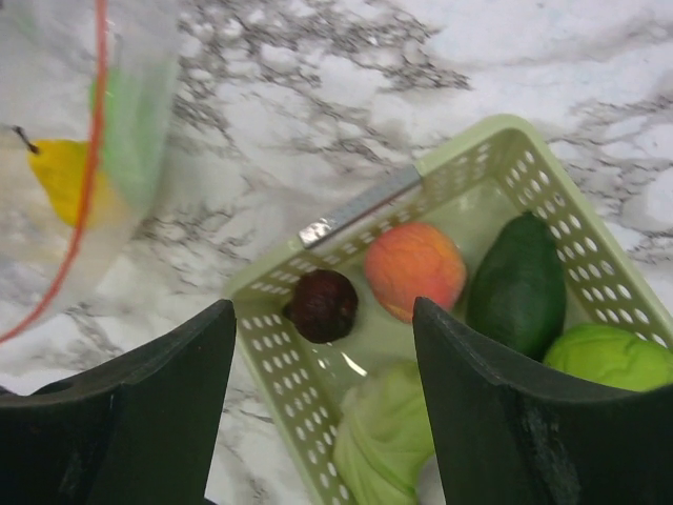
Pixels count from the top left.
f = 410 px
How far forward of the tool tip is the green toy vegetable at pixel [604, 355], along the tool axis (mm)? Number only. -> 10
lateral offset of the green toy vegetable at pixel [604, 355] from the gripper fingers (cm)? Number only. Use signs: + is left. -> -13.7
